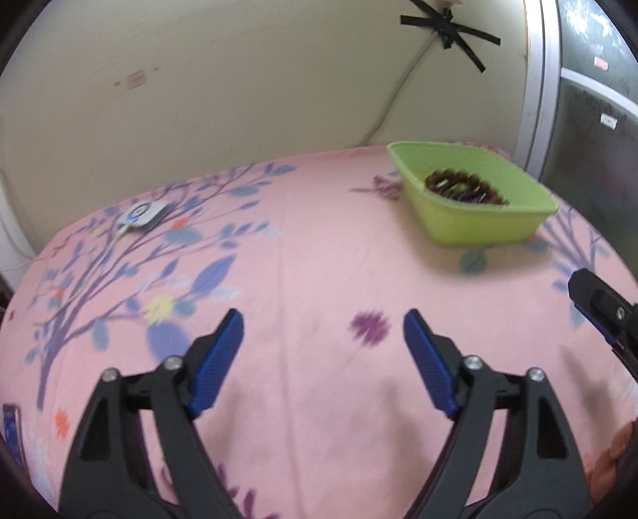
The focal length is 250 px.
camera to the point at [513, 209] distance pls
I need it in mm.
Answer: 155mm
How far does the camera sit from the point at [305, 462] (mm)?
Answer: 96mm
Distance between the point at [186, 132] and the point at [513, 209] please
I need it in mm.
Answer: 433mm
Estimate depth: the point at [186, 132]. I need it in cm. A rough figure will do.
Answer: 31cm
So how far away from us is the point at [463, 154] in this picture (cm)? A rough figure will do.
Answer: 29cm
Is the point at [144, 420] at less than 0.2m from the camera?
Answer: yes
